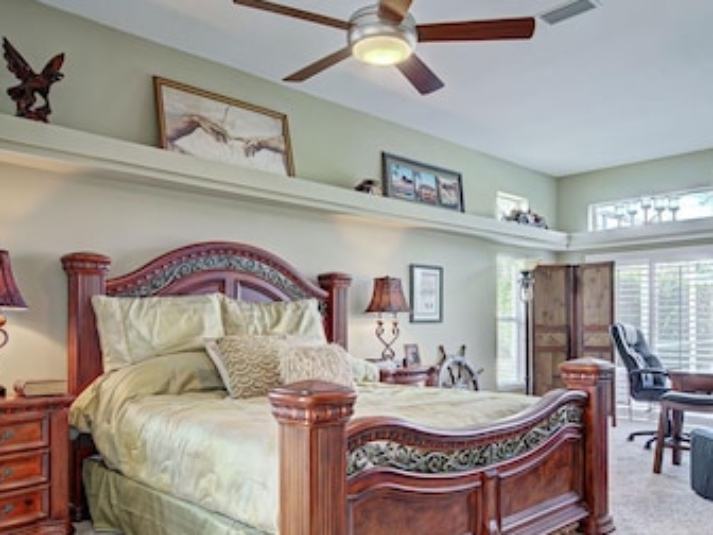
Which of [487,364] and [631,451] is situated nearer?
[631,451]

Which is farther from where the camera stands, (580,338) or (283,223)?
(580,338)

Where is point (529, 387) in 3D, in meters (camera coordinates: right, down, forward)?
(2.10, 1.47, 7.13)

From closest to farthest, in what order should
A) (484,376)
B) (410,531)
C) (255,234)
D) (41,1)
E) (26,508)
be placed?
(410,531), (26,508), (41,1), (255,234), (484,376)

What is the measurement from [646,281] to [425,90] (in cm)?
518

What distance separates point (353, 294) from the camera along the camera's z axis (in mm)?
5433

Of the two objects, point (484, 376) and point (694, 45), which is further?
point (484, 376)

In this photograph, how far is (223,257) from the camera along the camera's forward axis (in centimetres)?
443

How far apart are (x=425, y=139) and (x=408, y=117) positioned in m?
0.51

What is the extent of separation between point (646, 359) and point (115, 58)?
5049 mm

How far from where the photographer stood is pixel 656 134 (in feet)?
20.7

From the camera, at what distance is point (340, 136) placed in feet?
17.7

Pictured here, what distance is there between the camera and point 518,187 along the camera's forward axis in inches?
293

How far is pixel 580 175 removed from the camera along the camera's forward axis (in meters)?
7.96

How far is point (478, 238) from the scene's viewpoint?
22.0 ft

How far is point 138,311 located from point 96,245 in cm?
54

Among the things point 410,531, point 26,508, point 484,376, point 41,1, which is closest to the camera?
point 410,531

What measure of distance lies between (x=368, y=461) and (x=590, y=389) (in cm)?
166

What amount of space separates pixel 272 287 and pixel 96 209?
136 cm

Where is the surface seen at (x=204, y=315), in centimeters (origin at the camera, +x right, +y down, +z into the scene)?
(-99, 33, 393)

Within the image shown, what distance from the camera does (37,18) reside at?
379cm

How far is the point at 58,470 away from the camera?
10.1 feet

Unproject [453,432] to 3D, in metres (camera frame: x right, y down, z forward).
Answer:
(0.41, 0.70, 2.48)
